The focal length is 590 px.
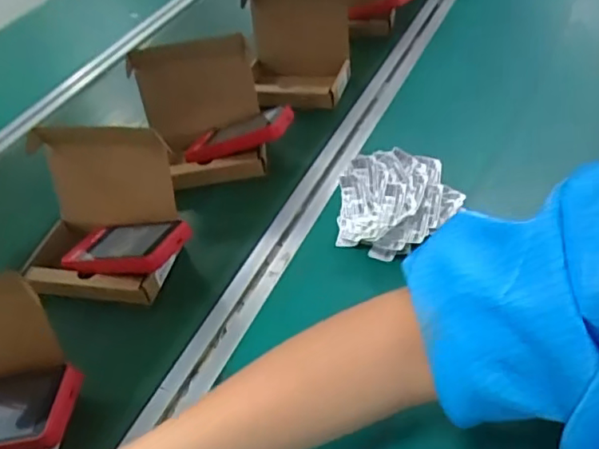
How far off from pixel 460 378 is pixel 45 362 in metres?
0.321

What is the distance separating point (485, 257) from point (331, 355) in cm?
10.8

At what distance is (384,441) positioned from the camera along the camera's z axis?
393mm

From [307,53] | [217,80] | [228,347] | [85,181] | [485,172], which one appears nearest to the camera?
[228,347]

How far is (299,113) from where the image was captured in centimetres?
77.8

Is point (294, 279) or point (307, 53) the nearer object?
point (294, 279)

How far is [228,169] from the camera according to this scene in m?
0.672

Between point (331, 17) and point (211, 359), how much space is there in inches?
22.61

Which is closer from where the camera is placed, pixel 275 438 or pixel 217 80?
pixel 275 438

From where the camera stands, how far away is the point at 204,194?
26.17 inches

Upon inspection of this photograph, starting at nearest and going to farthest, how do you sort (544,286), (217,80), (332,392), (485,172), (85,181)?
(544,286) → (332,392) → (85,181) → (217,80) → (485,172)

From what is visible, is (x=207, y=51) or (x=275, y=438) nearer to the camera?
(x=275, y=438)

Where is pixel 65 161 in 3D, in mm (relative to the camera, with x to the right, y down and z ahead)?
(-232, -62, 589)

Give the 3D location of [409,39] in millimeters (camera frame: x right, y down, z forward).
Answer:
(155, -261, 838)

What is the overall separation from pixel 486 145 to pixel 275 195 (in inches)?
35.13

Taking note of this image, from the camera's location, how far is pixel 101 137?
0.571 metres

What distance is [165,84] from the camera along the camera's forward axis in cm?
70.6

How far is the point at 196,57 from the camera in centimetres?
69.5

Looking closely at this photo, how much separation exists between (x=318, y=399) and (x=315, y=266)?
21.7cm

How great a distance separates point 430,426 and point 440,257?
130 mm

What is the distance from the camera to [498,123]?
4.506ft

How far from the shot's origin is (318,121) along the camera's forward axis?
768 millimetres

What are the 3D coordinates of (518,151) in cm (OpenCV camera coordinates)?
(53.8, -17.9, 145.6)
